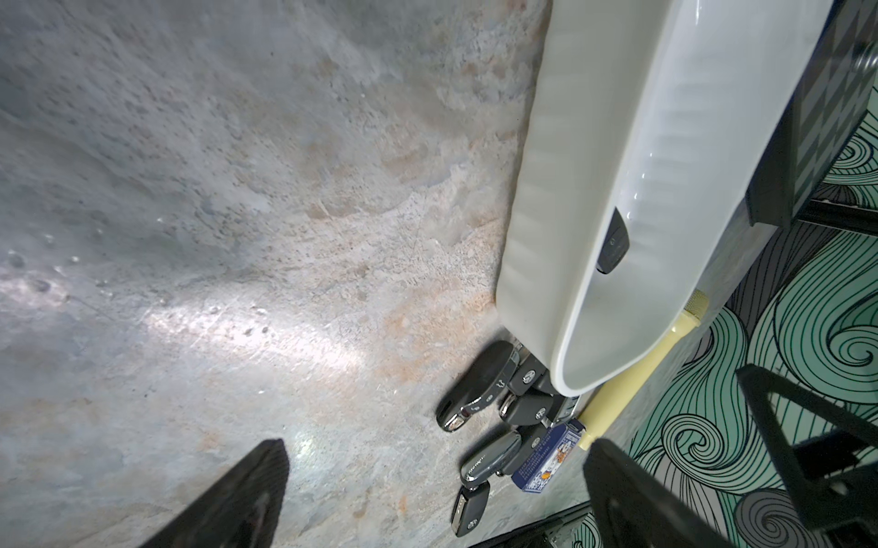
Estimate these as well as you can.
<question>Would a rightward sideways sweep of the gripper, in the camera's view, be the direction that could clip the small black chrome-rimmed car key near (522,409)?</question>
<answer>yes</answer>
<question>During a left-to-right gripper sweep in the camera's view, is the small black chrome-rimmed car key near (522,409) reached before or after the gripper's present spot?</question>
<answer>after</answer>
